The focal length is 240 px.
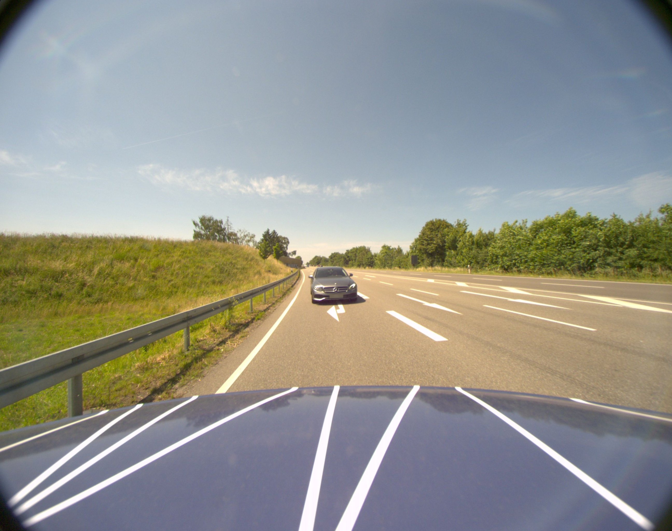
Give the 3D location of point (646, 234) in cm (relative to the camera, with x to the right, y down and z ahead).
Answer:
(2041, -220, 1559)

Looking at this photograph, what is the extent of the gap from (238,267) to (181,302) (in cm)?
1249

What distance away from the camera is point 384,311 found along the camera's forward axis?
8.22 meters

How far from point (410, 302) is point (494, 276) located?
17.8 meters

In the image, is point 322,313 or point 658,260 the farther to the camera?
point 658,260

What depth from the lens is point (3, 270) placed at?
18.6m

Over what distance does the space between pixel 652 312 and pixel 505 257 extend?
66.4 ft

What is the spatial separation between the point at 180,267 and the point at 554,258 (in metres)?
36.8

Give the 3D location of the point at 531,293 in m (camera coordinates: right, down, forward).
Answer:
(9.14, 1.22, 11.13)

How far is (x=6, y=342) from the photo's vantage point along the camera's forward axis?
11.4 meters

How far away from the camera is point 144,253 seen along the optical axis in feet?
84.3

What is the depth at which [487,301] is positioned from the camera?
31.5 ft

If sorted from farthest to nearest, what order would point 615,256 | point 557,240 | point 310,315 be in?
point 557,240
point 615,256
point 310,315

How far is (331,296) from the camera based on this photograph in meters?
9.53

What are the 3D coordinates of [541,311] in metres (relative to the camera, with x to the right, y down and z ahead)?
(6.53, 1.37, 7.54)

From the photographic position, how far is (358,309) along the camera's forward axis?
8593 mm

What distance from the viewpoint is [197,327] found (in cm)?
473

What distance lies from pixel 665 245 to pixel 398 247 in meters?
48.6

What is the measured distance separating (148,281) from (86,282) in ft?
13.7

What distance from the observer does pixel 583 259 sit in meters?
18.8

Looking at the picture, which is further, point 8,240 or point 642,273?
point 8,240

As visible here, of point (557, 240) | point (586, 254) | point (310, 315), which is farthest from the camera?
point (557, 240)

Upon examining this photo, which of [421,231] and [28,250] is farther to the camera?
[421,231]
